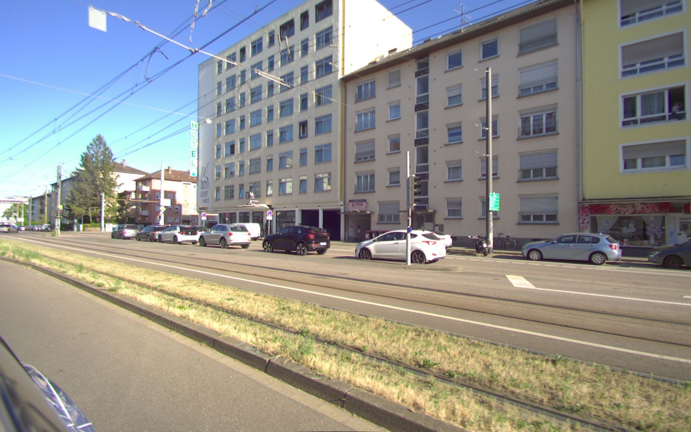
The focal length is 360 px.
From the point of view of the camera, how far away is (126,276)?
10.4 metres

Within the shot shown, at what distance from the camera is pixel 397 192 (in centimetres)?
3009

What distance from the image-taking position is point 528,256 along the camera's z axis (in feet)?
61.6

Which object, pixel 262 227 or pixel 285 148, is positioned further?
pixel 262 227

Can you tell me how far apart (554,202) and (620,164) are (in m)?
3.79

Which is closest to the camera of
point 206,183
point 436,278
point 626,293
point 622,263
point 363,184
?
point 626,293

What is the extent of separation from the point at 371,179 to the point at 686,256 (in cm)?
2157

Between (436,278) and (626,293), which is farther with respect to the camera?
(436,278)

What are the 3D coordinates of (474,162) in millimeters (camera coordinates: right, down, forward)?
(9618, -3644, 25752)

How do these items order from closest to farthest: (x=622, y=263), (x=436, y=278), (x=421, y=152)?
(x=436, y=278) < (x=622, y=263) < (x=421, y=152)

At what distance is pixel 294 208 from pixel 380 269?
84.7 ft

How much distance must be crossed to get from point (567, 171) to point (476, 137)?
6.24m

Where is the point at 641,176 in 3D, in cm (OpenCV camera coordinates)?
(1645, -202, 1958)

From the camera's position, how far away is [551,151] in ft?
74.2

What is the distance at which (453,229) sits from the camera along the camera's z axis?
26.7 meters

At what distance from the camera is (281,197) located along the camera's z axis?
3944cm

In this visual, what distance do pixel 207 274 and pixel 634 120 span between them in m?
23.3

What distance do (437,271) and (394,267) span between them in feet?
5.97

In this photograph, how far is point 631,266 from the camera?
16.4 meters

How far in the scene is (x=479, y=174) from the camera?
1006 inches

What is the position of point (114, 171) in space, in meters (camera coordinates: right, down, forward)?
(-50.08, -9.42, 79.90)

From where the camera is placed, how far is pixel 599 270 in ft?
48.0

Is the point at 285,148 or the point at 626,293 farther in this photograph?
the point at 285,148
